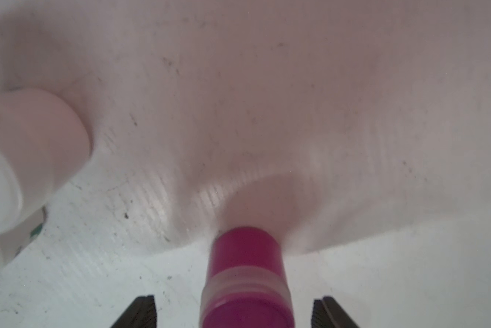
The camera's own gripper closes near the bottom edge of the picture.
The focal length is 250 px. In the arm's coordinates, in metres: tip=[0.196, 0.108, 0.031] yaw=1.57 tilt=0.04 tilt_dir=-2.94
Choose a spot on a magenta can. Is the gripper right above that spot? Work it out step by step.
Magenta can: pixel (247, 325)
Where the gripper would land: (242, 312)
Offset right in the image ≈ 0.002 m
Offset up in the image ≈ 0.006 m, ignoring height (the point only appears below the landing spot because of the viewpoint)
Image right, in the arm's axes = (cos(yaw), sin(yaw)) = (cos(1.57), sin(1.57)) = (0.001, 1.000)
Image up, in the arm's axes = (-sin(yaw), cos(yaw)) = (-1.000, 0.001)
Move = offset right × image right + offset up × image up = 0.002 × (0.001, 1.000) + 0.006 × (-1.000, 0.001) = (-0.006, 0.002) m
Goal = tip + move = (0.196, 0.108) + (-0.006, 0.002) = (0.190, 0.110) m
Distance to move = √((-0.006)² + 0.002²) = 0.006 m
Lined up (within 0.02 m)? 0.006 < 0.02, so yes
